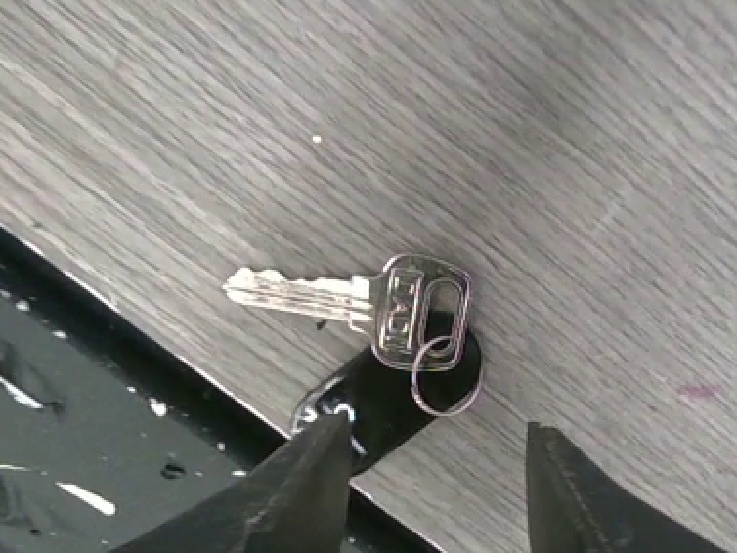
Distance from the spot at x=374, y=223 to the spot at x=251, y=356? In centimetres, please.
I'd say 4.1 cm.
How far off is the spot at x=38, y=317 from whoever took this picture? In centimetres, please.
17.6 cm from the camera.
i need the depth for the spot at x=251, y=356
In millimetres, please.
173 mm or so.
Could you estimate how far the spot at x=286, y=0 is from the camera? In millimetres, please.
It's roughly 158 mm from the lens.
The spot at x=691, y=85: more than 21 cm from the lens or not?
Nope.
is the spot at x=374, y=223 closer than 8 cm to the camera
Nope.
